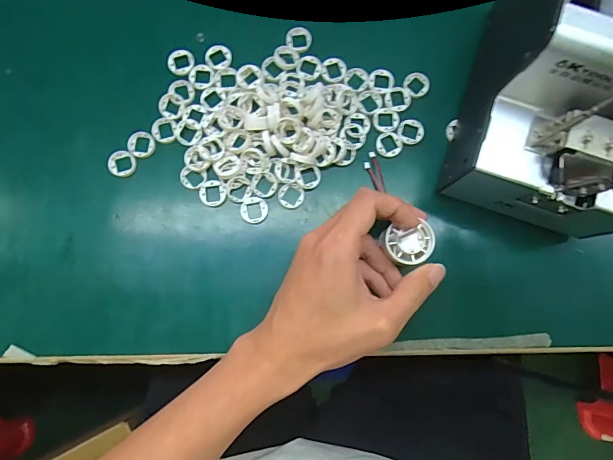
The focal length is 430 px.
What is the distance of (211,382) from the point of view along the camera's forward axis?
313 mm

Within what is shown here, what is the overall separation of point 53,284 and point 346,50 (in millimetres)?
320

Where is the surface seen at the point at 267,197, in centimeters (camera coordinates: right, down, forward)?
(-3.3, -2.8, 35.9)

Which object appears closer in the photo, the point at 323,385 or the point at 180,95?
the point at 180,95

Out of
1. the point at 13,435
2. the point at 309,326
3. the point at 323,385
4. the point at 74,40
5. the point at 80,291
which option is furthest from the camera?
the point at 13,435

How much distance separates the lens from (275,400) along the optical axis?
29.8cm

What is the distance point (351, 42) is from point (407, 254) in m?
0.20

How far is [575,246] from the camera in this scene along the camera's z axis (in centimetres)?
38.9

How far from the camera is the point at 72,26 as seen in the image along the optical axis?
1.291 feet

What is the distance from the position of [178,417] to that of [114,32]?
0.34m

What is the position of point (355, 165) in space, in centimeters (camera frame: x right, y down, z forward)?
(4.2, -5.5, 36.7)

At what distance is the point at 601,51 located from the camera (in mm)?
231

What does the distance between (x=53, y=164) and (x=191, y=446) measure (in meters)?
0.26

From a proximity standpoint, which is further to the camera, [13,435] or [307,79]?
[13,435]

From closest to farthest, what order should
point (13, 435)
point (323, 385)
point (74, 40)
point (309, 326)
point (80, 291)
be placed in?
1. point (309, 326)
2. point (80, 291)
3. point (74, 40)
4. point (323, 385)
5. point (13, 435)

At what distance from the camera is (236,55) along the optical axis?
1.238 ft

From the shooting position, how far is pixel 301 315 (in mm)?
291

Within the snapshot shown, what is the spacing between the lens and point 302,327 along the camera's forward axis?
29.0 centimetres

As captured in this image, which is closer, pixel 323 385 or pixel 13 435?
pixel 323 385

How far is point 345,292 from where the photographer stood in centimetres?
28.2

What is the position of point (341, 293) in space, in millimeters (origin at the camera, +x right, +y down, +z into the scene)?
(23, 42, 282)

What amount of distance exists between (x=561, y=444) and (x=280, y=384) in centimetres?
103.4

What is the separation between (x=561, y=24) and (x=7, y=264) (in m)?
0.42
